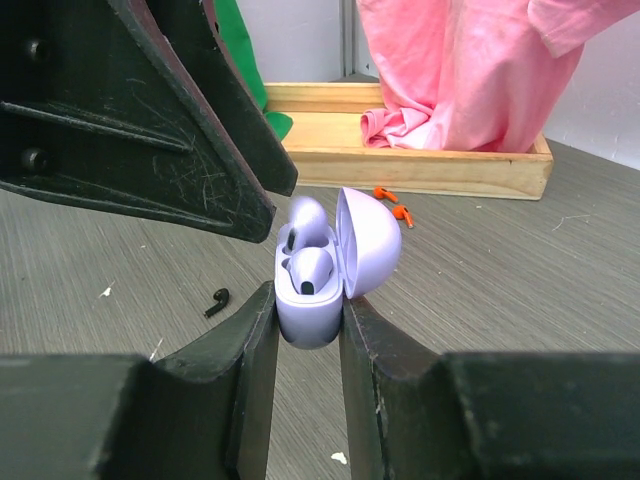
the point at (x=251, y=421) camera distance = 9 centimetres.
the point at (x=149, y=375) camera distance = 4 centimetres.
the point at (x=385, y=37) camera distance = 55 centimetres.
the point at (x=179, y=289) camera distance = 39 centimetres.
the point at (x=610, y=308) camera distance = 33 centimetres.
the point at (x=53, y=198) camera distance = 11 centimetres.
